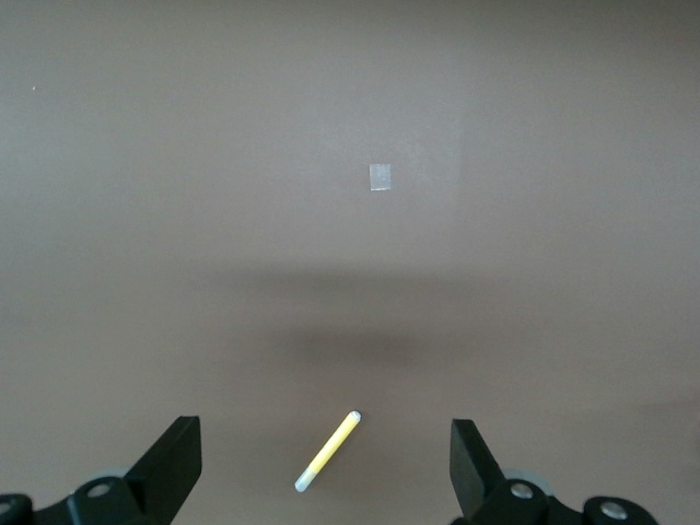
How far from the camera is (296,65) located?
0.48 meters

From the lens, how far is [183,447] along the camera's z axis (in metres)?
0.14

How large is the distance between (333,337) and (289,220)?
0.15 m

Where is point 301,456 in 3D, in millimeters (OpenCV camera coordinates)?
(-68, 248, 554)

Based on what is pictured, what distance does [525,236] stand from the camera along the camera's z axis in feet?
1.64

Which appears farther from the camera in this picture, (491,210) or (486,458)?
(491,210)

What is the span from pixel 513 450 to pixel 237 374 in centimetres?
36.6

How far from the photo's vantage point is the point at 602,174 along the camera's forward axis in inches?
19.12

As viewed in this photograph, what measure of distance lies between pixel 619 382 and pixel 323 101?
496mm

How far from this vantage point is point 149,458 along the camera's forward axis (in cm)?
11.9

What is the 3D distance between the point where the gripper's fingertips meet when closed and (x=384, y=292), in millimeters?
357

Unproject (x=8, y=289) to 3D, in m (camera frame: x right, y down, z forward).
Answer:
(-0.441, 0.028, 0.537)

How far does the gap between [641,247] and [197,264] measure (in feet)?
1.75

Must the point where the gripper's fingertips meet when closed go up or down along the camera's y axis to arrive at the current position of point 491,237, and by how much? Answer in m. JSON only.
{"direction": "up", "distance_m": 0.097}

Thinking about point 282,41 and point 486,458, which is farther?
point 282,41

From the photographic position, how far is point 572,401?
1.731ft

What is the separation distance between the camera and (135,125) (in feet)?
1.64

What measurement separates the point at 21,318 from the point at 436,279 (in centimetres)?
53.3

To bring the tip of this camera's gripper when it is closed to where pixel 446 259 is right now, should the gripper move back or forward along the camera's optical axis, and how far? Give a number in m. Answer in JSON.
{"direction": "forward", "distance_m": 0.344}

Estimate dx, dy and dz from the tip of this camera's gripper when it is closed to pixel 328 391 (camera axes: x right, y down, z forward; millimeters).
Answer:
(-21, 95, 375)

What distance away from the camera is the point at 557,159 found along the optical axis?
485mm

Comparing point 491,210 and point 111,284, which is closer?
point 491,210

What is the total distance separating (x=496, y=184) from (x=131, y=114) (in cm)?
43.7

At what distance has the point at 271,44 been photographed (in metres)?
0.48

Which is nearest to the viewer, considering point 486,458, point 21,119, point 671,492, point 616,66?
point 486,458

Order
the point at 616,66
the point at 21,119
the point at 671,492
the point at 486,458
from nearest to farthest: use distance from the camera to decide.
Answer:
the point at 486,458 < the point at 616,66 < the point at 21,119 < the point at 671,492

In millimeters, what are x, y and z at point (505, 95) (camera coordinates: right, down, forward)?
(173, -194, 477)
